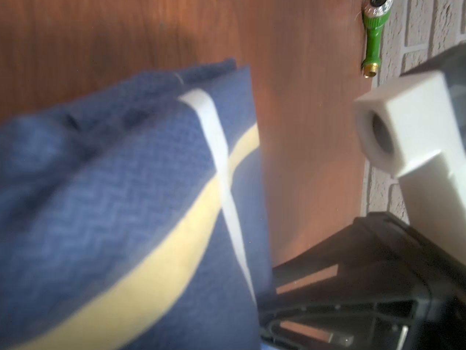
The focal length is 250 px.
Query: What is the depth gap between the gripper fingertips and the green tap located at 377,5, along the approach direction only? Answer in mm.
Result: 367mm
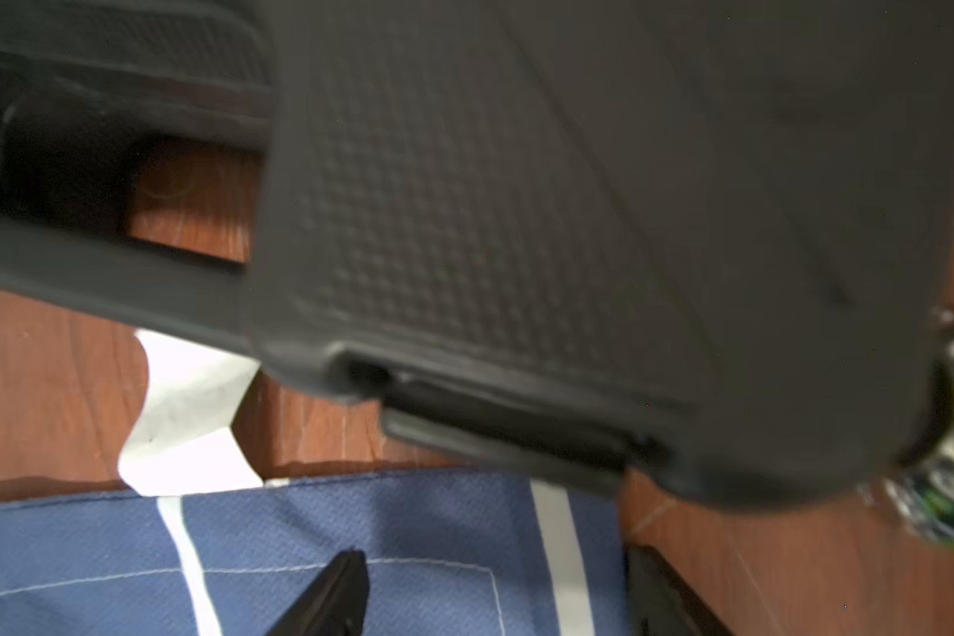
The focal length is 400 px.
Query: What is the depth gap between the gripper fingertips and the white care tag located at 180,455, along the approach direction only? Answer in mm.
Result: 26mm
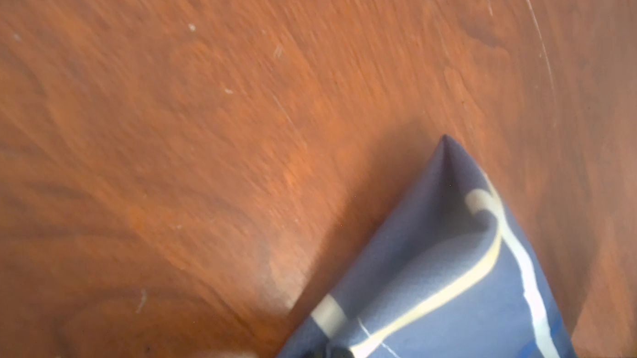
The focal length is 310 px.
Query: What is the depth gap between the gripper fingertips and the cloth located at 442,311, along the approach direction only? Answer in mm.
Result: 22mm
